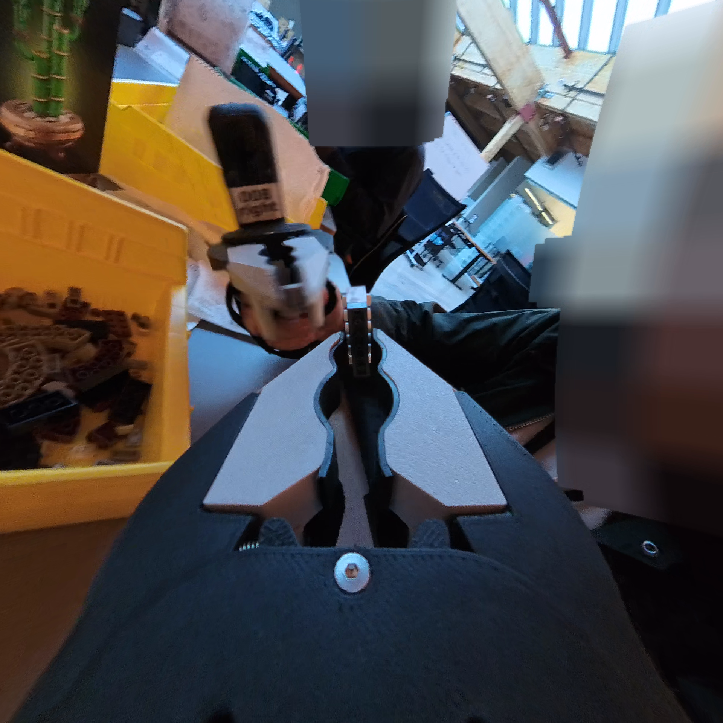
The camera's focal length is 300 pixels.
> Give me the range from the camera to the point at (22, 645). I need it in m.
Roughly 0.144 m from the viewpoint.
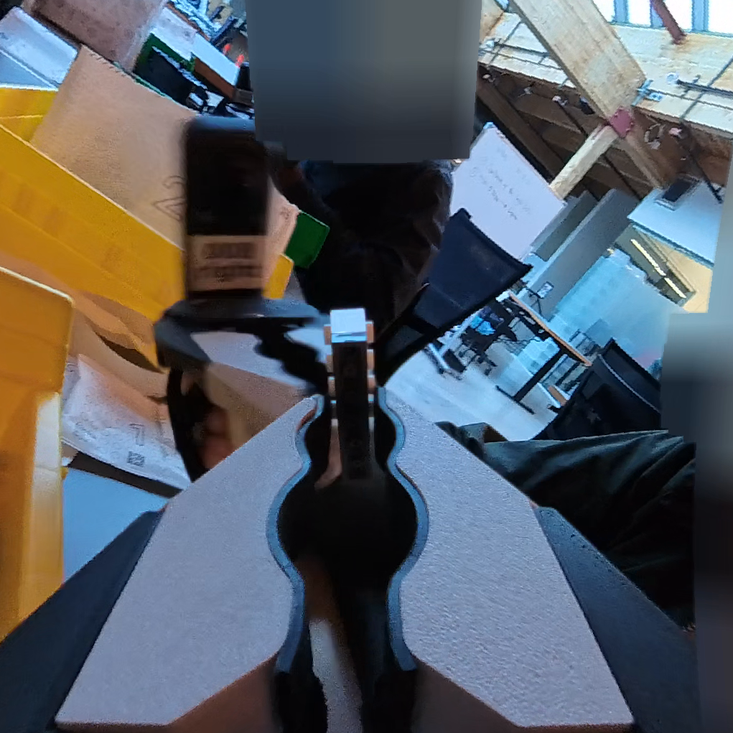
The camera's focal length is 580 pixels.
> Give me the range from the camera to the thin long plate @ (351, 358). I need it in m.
Roughly 0.133 m from the viewpoint.
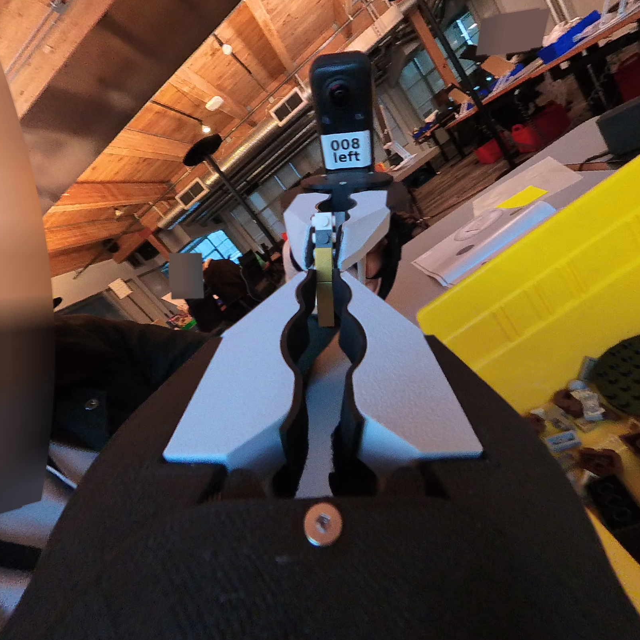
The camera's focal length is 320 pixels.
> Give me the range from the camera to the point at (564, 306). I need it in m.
Roughly 0.197 m from the viewpoint.
